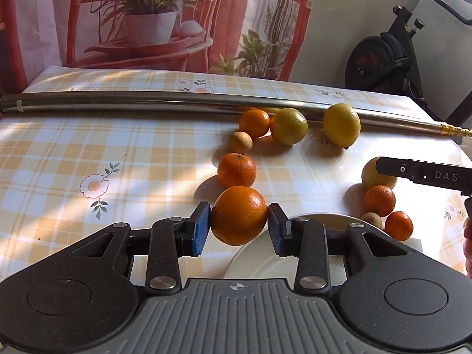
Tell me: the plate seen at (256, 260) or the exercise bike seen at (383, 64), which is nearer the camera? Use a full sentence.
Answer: Of the two, the plate seen at (256, 260) and the exercise bike seen at (383, 64), the one nearest the camera is the plate.
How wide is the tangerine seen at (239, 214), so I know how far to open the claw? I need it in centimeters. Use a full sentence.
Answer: The width of the tangerine seen at (239, 214) is 3.1 cm.
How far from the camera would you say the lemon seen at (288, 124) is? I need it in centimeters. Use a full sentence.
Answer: The camera is separated from the lemon seen at (288, 124) by 30.0 cm.
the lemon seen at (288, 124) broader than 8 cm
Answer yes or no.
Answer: no
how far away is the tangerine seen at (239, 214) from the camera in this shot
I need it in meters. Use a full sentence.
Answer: The tangerine seen at (239, 214) sits 0.135 m from the camera.
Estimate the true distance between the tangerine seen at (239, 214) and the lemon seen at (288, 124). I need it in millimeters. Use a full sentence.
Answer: The tangerine seen at (239, 214) and the lemon seen at (288, 124) are 187 mm apart.
